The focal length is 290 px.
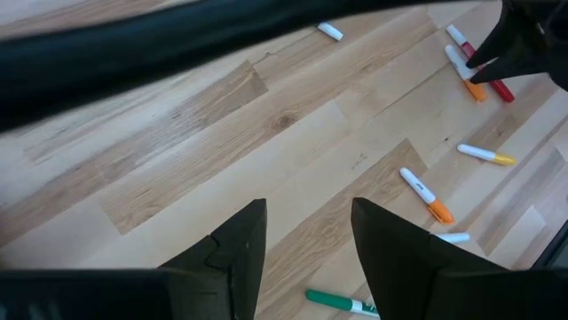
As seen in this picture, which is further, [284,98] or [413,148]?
[413,148]

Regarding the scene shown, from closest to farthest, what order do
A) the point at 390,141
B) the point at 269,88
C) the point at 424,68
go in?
the point at 269,88, the point at 390,141, the point at 424,68

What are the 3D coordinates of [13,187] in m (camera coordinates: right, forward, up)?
(-0.217, 0.227, -0.019)

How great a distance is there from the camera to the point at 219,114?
28.4 centimetres

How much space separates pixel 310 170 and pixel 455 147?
7.88 inches

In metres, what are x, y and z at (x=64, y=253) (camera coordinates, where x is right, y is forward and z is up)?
(-0.178, 0.229, -0.073)

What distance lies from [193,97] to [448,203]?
313mm

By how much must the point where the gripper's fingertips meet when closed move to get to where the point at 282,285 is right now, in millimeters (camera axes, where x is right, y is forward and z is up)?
(-13, 164, -98)

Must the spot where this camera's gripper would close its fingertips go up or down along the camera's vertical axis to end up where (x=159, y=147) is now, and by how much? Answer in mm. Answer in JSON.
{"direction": "up", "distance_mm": 33}

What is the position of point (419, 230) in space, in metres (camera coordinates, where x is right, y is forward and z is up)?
(0.036, 0.077, -0.018)

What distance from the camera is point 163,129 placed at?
10.50 inches

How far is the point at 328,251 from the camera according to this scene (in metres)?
0.292

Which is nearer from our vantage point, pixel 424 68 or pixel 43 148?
pixel 43 148

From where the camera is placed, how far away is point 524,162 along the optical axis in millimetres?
390

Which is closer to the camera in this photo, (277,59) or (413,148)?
(277,59)

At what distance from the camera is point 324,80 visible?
324 mm

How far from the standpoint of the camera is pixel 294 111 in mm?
307

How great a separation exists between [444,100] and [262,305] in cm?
32.6

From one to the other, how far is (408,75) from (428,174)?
126 millimetres

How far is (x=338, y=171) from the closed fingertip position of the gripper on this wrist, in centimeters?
20.6

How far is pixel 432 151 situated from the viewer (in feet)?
1.145

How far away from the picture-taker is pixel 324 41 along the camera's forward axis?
33.2cm

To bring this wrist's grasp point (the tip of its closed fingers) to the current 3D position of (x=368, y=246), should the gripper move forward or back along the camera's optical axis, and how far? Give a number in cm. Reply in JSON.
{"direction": "back", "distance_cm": 1.9}

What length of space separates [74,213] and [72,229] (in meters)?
0.013

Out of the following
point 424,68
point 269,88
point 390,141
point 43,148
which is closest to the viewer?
point 43,148

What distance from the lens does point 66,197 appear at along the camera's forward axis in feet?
0.773

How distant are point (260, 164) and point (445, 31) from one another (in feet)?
1.048
